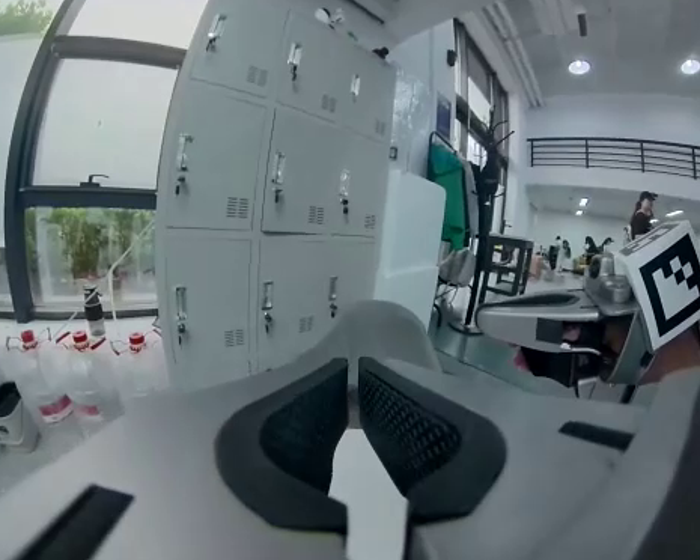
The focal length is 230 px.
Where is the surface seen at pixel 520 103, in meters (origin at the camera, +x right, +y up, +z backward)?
(4.675, 4.634, -4.173)

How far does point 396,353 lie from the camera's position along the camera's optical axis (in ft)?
2.146

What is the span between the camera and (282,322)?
2.902 feet

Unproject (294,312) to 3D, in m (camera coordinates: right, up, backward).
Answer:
(-0.224, -0.133, -0.909)

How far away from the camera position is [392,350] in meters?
0.662

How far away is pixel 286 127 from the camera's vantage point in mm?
681

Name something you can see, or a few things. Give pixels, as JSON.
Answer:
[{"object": "white cushion", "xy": [369, 506]}]

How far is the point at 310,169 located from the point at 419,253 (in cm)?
78.5

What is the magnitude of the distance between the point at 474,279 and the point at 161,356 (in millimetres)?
2139

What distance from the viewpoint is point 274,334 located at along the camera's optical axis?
877 millimetres

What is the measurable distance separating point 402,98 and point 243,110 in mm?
941

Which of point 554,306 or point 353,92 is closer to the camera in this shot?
point 554,306

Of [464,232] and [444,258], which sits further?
[444,258]

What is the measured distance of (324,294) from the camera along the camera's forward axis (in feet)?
3.235

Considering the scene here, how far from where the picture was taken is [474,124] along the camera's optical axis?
3201mm

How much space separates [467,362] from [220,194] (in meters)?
1.565

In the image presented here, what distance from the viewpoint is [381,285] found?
1.169 m

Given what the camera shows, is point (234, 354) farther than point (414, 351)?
Yes
